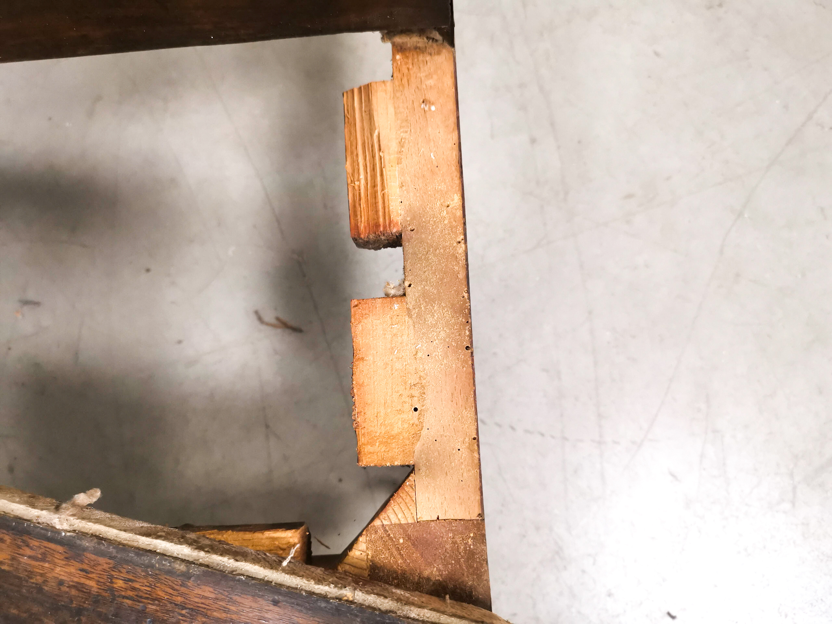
### In the real world, how wide is the small debris on floor at (278, 323)? (Unit: inches)
0.3 inches

### Guess the length of the small debris on floor at (278, 323).
[A] 1.1 inches
[B] 0.6 inches
[C] 3.3 inches
[D] 1.9 inches
A

### how far away is the light colored wood block at (435, 278) from the camera in this shot
[A] 2.4 inches
[B] 1.3 inches
[C] 4.3 inches
[D] 7.7 inches
D

### What is the length of the light colored wood block at (435, 278) at its widest or tallest, whichever is longer?
[A] 3.5 inches
[B] 6.2 inches
[C] 1.9 inches
B

